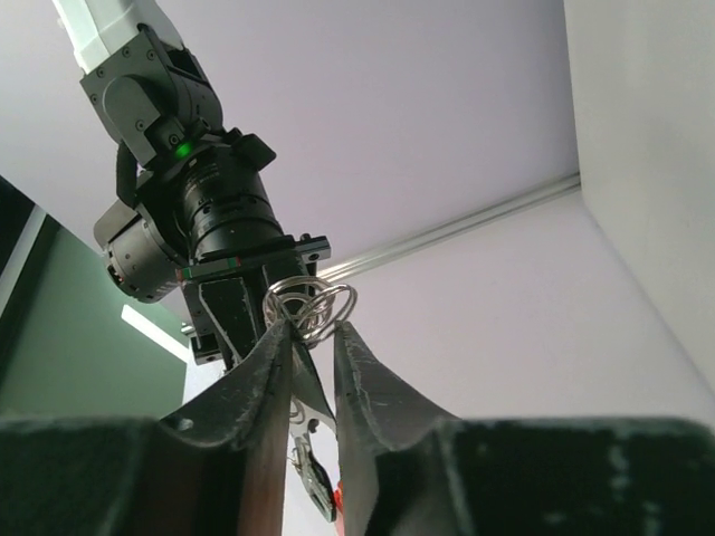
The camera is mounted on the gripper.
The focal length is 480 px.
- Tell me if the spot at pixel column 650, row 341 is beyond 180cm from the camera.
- No.
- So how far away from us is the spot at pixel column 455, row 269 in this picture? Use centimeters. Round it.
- 98cm.
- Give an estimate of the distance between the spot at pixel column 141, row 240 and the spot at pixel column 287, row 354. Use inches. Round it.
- 9in.
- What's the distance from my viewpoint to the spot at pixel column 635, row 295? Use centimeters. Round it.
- 81cm.
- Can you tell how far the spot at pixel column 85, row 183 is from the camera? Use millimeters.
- 842mm.
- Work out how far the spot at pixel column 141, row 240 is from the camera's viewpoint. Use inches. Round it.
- 12in.
